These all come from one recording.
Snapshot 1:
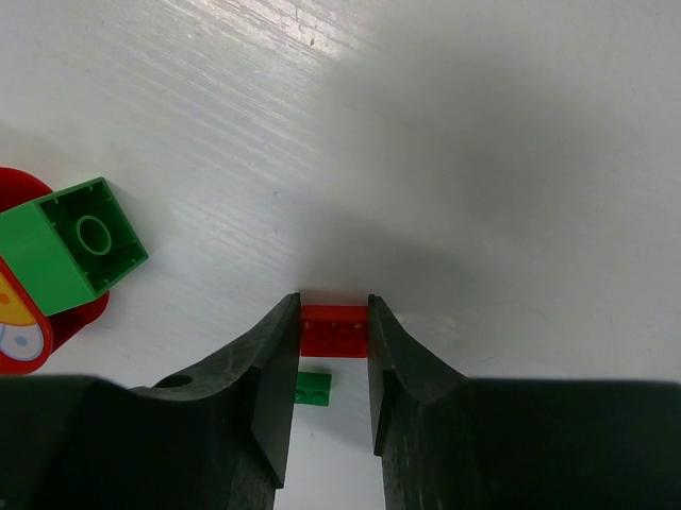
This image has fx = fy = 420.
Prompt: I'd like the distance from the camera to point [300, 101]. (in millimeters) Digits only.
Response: 126

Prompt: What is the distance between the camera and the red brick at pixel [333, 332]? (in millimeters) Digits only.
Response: 143

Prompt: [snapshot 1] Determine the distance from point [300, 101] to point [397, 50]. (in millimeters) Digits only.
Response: 32

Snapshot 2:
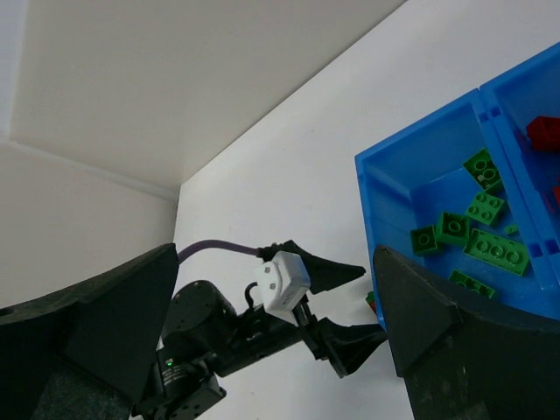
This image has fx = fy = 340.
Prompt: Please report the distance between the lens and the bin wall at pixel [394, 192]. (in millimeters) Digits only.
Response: 444

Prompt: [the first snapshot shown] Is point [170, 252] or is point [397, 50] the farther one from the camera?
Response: point [170, 252]

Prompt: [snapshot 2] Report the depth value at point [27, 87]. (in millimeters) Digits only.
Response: 741

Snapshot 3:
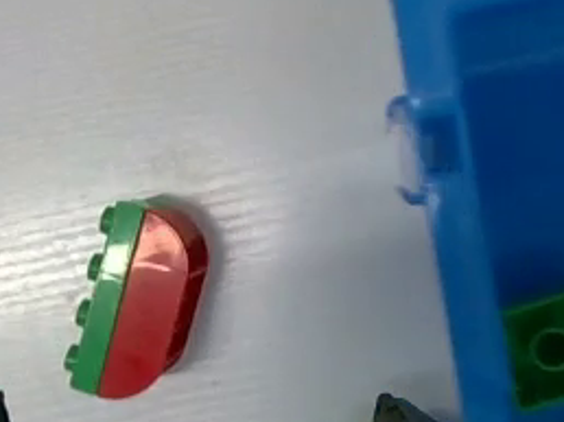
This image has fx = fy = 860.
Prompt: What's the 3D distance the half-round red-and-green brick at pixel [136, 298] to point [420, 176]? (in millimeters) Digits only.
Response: 121

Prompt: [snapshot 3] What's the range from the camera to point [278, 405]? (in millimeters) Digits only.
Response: 295

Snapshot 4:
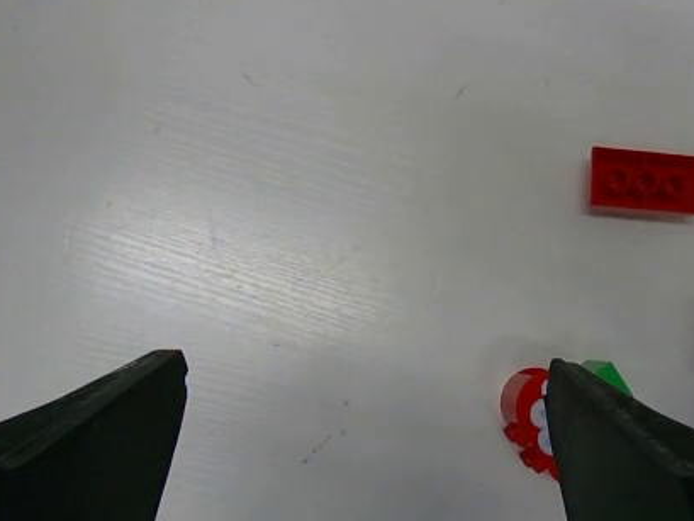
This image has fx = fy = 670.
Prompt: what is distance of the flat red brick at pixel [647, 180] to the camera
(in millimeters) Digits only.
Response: 353

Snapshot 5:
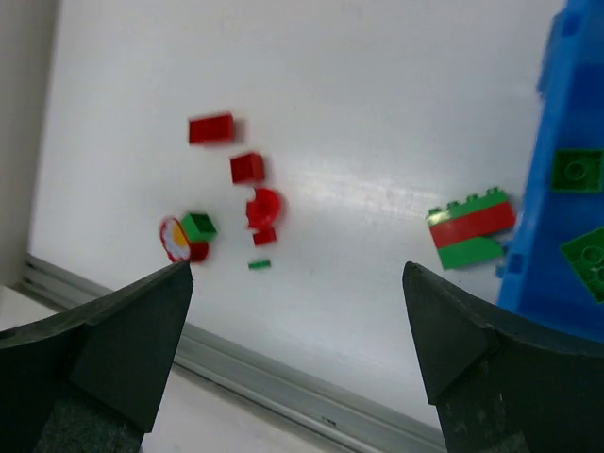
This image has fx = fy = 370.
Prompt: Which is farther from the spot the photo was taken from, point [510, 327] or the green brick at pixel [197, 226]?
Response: green brick at pixel [197, 226]

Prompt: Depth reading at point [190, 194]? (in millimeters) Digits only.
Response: 474

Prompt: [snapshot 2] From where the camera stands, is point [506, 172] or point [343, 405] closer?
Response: point [506, 172]

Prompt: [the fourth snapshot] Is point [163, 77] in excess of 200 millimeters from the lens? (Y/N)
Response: Y.

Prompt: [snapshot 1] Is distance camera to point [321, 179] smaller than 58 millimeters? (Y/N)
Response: N.

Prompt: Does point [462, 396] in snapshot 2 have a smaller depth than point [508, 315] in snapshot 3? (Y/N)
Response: Y.

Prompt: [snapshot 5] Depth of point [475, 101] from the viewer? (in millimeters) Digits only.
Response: 322

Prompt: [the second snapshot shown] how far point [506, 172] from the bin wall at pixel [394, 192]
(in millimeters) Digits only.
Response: 162

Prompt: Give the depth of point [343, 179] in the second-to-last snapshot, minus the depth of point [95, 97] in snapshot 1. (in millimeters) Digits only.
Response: 237

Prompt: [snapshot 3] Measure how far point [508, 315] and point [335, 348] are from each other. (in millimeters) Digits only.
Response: 61

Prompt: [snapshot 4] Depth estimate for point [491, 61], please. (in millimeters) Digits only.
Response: 375

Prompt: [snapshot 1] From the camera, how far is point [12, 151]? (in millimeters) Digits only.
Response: 136

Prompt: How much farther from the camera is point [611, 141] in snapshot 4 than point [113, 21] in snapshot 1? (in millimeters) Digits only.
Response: 251

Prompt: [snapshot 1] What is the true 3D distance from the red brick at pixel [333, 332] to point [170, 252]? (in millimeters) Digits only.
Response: 64

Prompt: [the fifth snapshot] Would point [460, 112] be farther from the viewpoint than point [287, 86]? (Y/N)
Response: N.

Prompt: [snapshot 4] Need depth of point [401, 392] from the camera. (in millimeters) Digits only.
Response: 352

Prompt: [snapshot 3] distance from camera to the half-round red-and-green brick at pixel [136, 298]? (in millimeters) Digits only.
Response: 269

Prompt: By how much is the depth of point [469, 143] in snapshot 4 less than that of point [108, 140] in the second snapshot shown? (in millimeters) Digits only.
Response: 535

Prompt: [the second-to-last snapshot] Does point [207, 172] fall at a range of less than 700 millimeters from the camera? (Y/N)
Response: Y.

